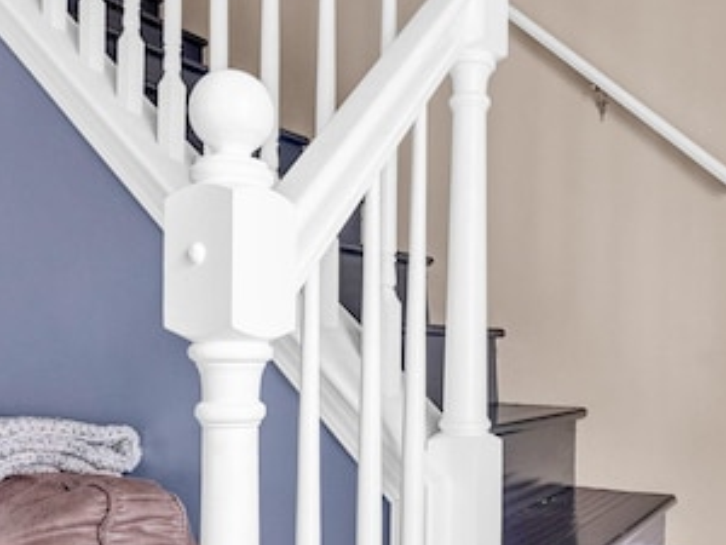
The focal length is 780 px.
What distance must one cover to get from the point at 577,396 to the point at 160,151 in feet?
3.75

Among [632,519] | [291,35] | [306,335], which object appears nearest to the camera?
[306,335]

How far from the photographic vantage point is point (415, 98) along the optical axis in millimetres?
951

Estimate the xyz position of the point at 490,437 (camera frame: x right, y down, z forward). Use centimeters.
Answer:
(17, 22, 103)

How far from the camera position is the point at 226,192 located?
26.3 inches

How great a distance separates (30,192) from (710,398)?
4.70 ft

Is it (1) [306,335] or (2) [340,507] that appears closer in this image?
(1) [306,335]

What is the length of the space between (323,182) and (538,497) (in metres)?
0.96

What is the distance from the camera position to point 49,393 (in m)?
1.34

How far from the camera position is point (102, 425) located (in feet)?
4.07

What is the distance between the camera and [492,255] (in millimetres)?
2000

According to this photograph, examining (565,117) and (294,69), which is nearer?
(565,117)

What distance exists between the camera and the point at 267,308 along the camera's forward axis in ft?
2.18

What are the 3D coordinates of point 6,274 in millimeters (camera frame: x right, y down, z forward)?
(-623, 10, 1432)

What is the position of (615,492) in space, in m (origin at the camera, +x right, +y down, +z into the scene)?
(0.57, 0.50, 1.68)

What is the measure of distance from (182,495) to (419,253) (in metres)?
0.52

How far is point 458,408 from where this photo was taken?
1.02 metres

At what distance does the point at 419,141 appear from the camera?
99 centimetres

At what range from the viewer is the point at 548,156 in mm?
1957

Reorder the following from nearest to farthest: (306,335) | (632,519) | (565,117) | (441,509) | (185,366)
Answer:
1. (306,335)
2. (441,509)
3. (185,366)
4. (632,519)
5. (565,117)

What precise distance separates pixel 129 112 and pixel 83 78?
0.40 ft

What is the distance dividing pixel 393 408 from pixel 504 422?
0.38m
